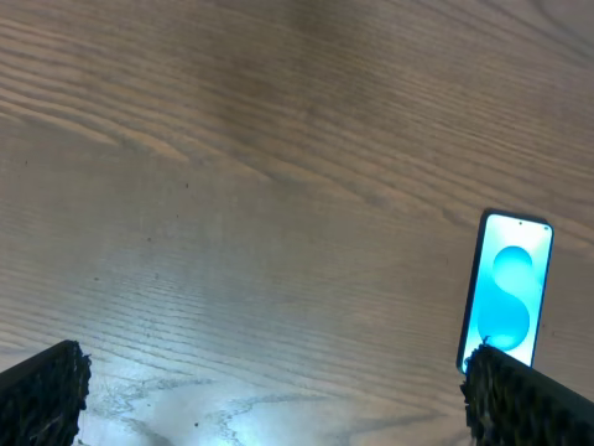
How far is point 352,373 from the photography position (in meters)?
0.374

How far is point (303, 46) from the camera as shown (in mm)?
368

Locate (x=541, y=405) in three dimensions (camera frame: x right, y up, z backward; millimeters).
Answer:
(44, -33, -73)

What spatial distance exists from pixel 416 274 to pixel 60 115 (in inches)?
13.66

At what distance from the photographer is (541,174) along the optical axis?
413mm

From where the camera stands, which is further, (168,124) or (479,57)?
(479,57)

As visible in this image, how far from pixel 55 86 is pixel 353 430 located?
0.403m

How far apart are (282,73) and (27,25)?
218 mm

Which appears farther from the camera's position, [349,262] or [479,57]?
[479,57]

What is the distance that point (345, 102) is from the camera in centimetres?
37.5

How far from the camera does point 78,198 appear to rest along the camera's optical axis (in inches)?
13.00

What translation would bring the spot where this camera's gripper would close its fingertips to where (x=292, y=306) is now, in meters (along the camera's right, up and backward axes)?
(0.001, -0.042, -0.269)

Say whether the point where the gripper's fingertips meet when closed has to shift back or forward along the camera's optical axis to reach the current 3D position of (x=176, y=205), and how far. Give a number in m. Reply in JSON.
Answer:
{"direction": "forward", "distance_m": 0.250}

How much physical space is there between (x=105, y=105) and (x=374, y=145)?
24.1 centimetres

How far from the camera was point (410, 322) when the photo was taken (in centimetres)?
38.5

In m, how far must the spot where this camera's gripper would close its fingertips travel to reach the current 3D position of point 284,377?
0.288

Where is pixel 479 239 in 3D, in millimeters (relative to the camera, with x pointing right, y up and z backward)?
(177, -16, -397)

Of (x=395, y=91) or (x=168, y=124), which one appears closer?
(x=168, y=124)

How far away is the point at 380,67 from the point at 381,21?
4.4 centimetres

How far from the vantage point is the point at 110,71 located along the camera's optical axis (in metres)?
0.336

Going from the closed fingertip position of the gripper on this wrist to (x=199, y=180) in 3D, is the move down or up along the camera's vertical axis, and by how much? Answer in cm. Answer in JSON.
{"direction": "up", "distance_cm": 7.1}

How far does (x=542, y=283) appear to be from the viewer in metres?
0.403

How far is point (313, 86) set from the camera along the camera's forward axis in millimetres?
370

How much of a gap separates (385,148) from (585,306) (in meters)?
0.268

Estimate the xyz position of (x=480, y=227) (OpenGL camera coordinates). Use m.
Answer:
(0.179, -0.004, -0.398)
